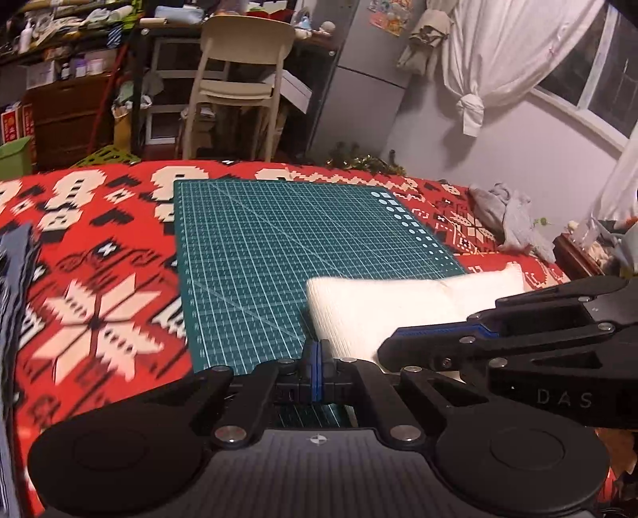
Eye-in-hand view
* **depth difference (point (384,133) farther than point (481,85)):** 0.622 metres
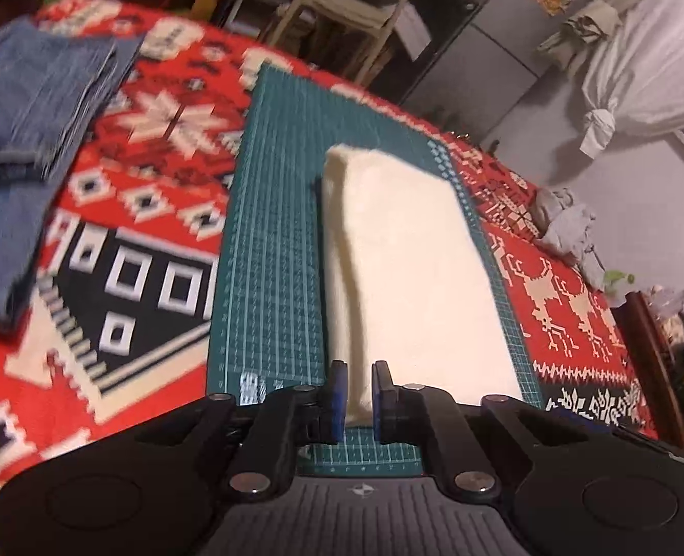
* **depth difference (point (643,280) farther than point (230,223)):** 0.809 metres
